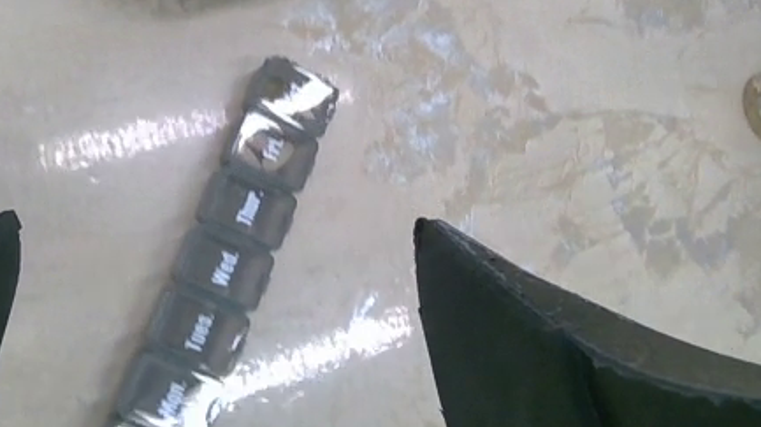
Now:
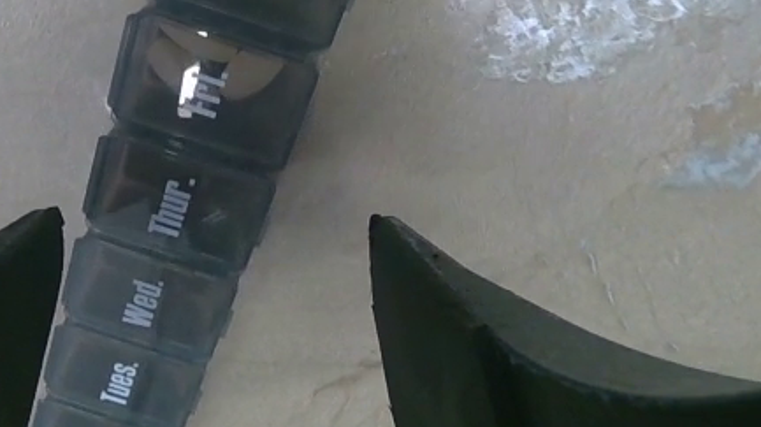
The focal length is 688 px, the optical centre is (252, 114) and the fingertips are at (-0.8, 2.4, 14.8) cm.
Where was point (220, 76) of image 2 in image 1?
[280, 144]
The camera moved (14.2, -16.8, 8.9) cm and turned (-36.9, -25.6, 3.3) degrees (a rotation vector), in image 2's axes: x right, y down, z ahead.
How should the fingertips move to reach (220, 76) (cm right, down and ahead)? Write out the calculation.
Same point in image 1: (280, 144)
Lens distortion: small
Without the rotation = (280, 144) rotated by (36.9, 25.6, -3.3) degrees = (665, -418)
Shift in y = -418 - 76 = -494 px
Pixels from centre = -418 - 114 = -532 px
Depth = (focal length * move down - pixels from centre * move ahead) / shift = (688 * (-16.8) - (-532) * 8.9) / (-494) = (-11558.4 - (-4734.8)) / (-494) = -6823.6 / (-494) = 13.8 cm
Right of the camera = (x - centre x) * depth / focal length = (220 - 252) * 13.8 / 688 = -0.6 cm
Down from the camera = (y - centre y) * depth / focal length = (76 - 114) * 13.8 / 688 = -0.8 cm
Offset = (right, down, depth) - fingertips = (-0.6, -0.8, 13.8) - (-0.8, 2.4, 14.8) = (0.2, -3.2, -1.0) cm
Between the fingers? no
